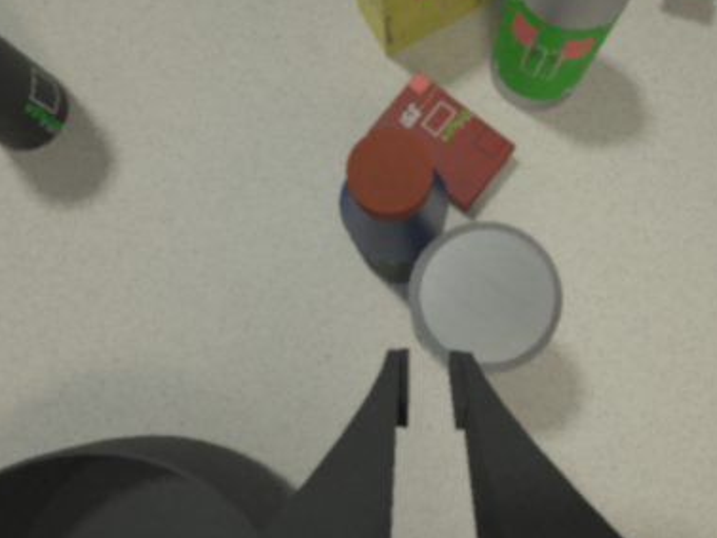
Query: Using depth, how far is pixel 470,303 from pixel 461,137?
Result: 6.2 in
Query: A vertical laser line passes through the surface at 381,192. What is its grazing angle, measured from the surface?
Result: 90 degrees
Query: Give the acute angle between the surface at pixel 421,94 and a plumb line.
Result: 90 degrees
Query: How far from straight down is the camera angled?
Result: 10 degrees
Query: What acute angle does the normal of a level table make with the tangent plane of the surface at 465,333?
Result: 90 degrees
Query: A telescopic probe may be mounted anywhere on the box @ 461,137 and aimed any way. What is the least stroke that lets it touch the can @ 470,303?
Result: 1.4 in
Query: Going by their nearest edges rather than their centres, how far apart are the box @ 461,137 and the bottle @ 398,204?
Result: 0.6 in
